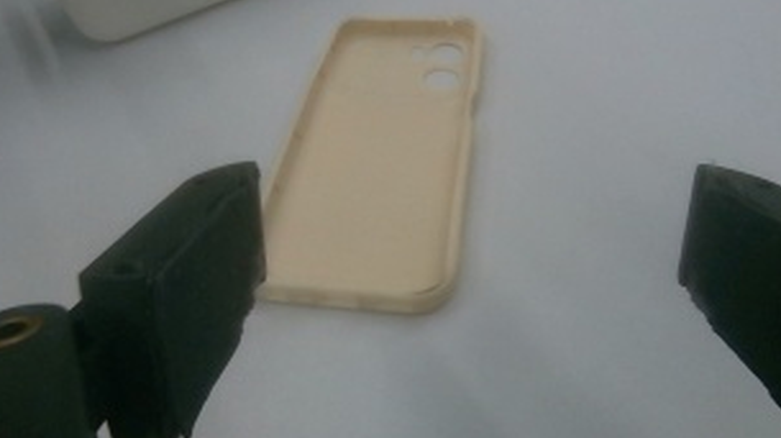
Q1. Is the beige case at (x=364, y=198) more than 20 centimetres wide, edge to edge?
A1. No

